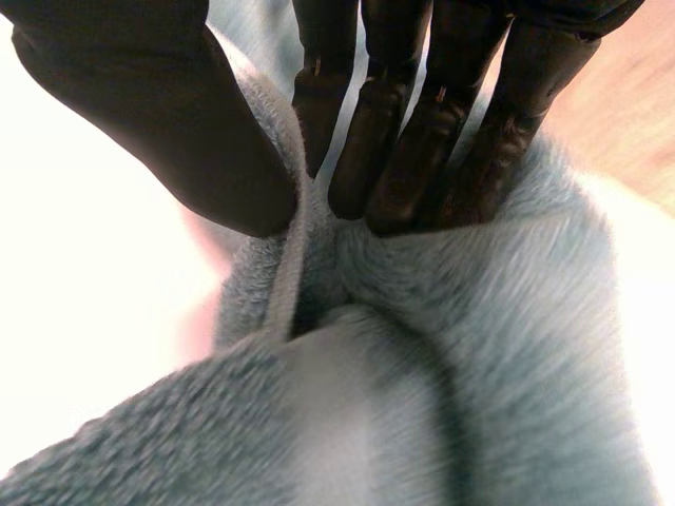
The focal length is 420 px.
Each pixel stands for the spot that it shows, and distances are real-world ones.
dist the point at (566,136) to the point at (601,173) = 8 centimetres
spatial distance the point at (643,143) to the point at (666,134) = 3 centimetres
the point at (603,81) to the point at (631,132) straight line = 8 centimetres
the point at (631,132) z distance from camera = 60 centimetres
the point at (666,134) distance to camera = 58 centimetres
